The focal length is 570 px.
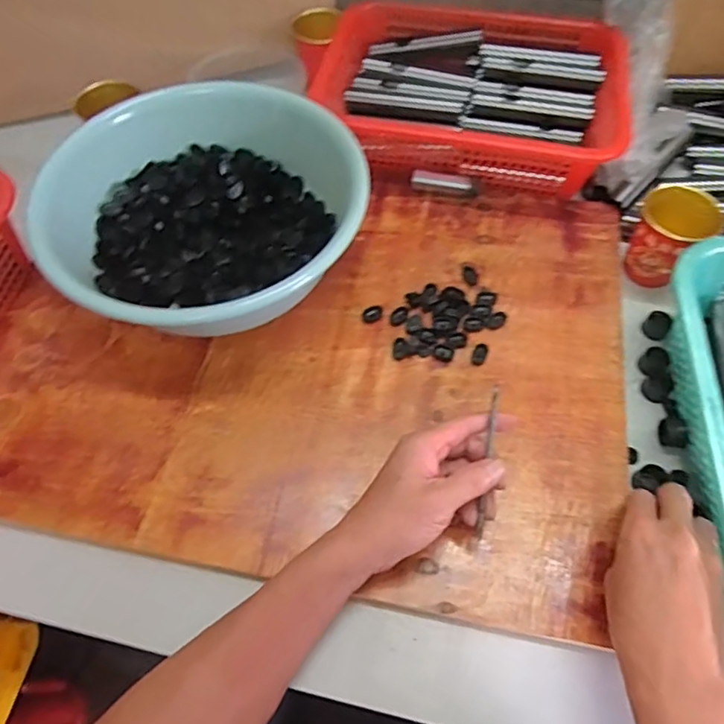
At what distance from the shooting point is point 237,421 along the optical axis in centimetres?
50.7

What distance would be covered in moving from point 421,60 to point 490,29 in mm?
88

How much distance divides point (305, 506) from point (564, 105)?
54.5 centimetres

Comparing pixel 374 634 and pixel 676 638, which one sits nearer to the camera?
pixel 676 638

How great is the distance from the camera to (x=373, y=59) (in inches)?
27.41

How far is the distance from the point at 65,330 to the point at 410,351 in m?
0.341

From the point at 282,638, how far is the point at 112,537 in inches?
6.83

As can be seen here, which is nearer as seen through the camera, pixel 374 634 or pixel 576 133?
pixel 374 634

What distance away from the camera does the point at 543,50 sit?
679 mm

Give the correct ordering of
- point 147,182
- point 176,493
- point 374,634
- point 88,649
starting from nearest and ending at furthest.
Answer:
point 374,634 < point 176,493 < point 147,182 < point 88,649

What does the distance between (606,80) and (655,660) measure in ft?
1.953

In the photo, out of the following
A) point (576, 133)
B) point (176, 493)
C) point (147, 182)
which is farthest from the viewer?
point (576, 133)

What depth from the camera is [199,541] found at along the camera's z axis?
45.2 cm

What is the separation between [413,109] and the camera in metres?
0.682

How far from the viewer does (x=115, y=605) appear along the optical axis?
458 mm

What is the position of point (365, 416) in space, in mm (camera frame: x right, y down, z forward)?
(3, 48, 508)

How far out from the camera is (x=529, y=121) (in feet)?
2.223

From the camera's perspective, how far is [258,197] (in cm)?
60.4

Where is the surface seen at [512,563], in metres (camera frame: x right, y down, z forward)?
(0.118, 0.157, 0.443)

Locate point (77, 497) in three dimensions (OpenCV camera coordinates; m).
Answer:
(-0.237, 0.113, 0.473)

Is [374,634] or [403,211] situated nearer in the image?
[374,634]

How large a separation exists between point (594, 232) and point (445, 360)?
23.5cm

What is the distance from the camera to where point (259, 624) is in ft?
1.239
